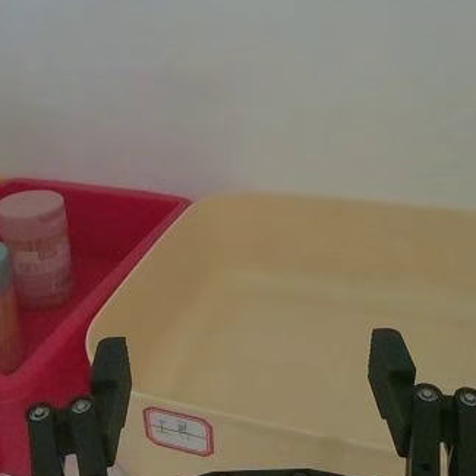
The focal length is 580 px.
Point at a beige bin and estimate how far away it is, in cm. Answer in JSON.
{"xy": [248, 312], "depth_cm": 44.2}
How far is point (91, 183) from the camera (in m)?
0.508
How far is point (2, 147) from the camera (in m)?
0.518
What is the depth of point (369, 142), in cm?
42.8
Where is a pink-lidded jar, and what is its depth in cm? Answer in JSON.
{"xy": [30, 217], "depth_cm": 40.7}
